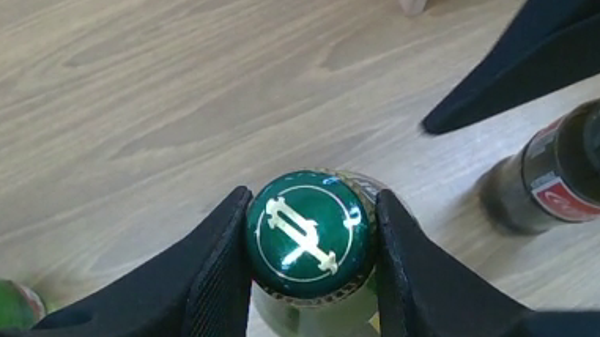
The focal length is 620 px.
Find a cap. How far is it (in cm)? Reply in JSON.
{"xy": [312, 246], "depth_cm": 10.4}
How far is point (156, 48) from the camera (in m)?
0.531
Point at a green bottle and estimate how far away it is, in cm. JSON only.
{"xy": [0, 304], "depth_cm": 40.1}
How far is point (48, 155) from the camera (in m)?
0.504
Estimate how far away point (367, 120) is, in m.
0.520
